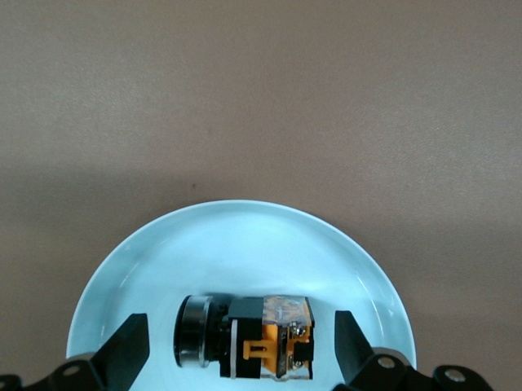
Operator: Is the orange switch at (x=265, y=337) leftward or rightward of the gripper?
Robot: right
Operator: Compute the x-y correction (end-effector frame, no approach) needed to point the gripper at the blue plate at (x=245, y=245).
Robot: right: 0.000 m, up: 0.035 m
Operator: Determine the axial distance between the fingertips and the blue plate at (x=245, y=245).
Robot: 0.018 m
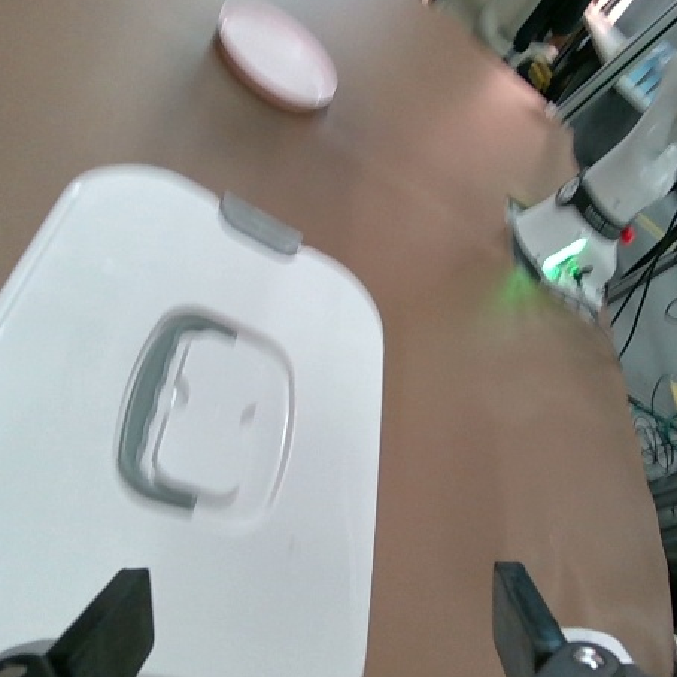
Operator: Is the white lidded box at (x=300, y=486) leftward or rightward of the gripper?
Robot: left
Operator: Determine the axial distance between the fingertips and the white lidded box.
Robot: 0.182 m
